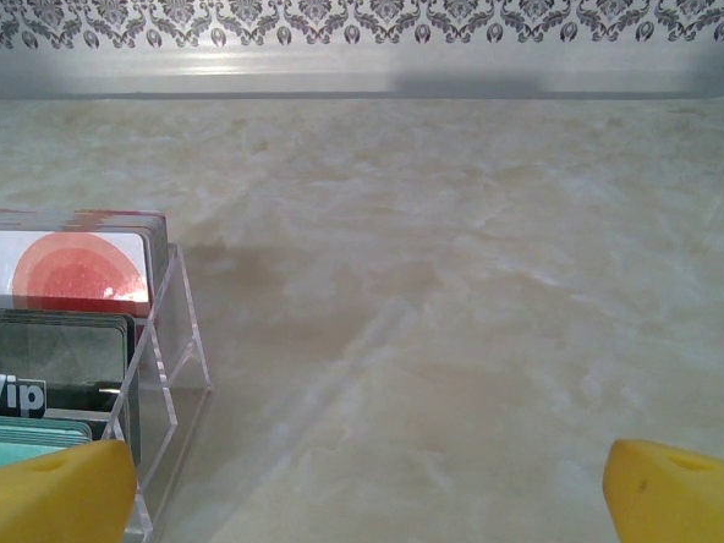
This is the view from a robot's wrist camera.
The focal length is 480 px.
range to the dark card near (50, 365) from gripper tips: 0.126 m
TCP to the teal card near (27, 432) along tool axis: 0.040 m
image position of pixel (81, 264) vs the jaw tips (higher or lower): Higher
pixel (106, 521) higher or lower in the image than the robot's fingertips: Lower
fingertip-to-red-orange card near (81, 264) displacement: Left 0.102 m, up 0.005 m and forward 0.087 m
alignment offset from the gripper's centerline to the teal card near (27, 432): Left 0.102 m and down 0.029 m
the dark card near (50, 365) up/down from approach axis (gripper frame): Down 0.021 m
